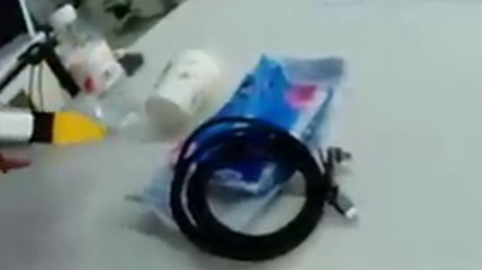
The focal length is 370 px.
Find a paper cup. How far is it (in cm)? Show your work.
Pixel: (190, 81)
Edge pixels: (164, 72), (203, 111)
Size in pixels = √((203 − 164)² + (111 − 72)²) = 55 px
Actual size ≈ 6.1 cm
Distance from the camera = focal length × actual size / size in pixels = 370 × 6.1 / 55 = 41.0 cm
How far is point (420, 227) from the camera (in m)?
0.211
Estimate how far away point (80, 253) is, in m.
0.315
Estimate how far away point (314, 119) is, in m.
0.300
